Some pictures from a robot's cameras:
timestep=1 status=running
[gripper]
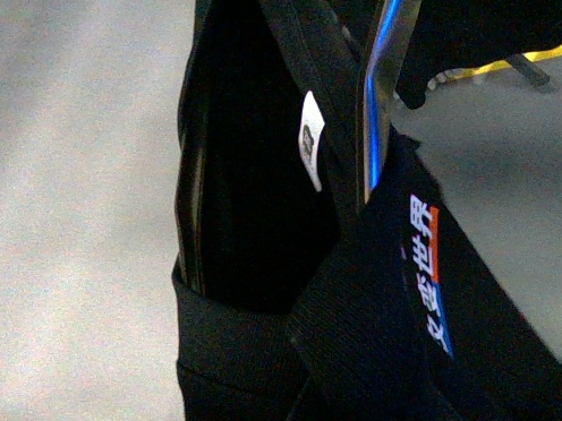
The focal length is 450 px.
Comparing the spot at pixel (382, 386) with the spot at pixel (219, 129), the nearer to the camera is the spot at pixel (382, 386).
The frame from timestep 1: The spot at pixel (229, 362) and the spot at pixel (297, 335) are 4.8 cm apart.
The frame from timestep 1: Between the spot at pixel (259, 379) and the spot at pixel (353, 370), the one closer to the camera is the spot at pixel (353, 370).
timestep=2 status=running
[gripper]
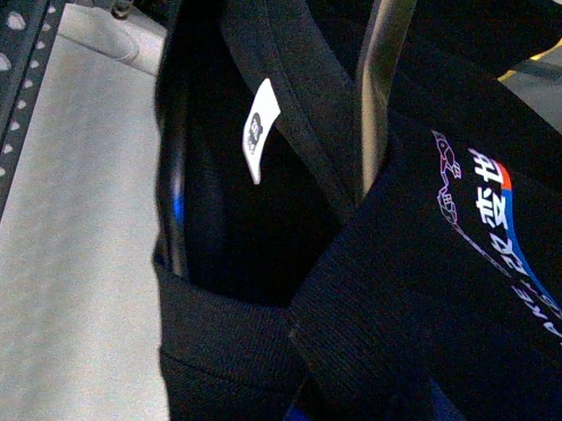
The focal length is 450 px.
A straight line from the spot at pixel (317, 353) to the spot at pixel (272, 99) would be 9.1 cm long.
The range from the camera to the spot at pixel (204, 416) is 10.7 cm.
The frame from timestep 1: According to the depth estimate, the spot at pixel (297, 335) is 6.8 cm from the camera.
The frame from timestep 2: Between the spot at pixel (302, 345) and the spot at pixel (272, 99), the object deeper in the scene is the spot at pixel (272, 99).
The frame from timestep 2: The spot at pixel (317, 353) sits 6.7 cm from the camera.
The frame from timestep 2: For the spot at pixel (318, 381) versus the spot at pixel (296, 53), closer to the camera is the spot at pixel (318, 381).
